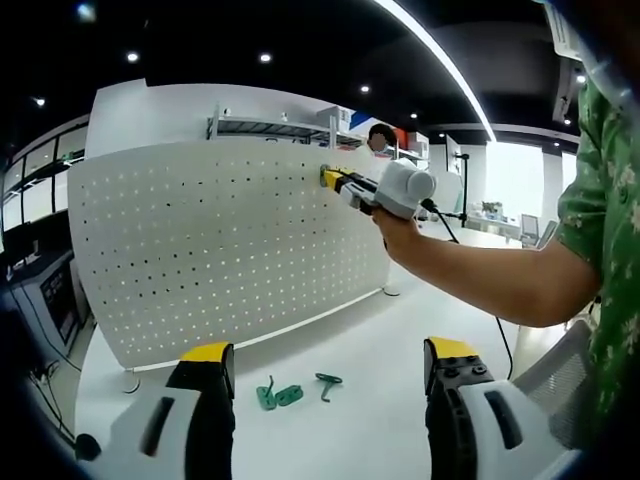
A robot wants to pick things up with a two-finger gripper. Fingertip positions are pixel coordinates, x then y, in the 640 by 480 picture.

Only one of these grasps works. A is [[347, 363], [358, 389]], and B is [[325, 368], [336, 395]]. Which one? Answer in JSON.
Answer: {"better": "B", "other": "misses"}

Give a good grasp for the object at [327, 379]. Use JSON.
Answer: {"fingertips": [[305, 376], [353, 382]]}

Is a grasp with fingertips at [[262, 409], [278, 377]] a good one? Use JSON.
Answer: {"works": true}

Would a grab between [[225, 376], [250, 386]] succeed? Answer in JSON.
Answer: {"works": false, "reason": "misses"}

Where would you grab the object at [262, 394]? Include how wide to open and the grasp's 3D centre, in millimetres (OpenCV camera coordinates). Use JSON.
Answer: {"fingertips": [[249, 389], [279, 399]], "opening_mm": 51, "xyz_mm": [-93, 225, 251]}

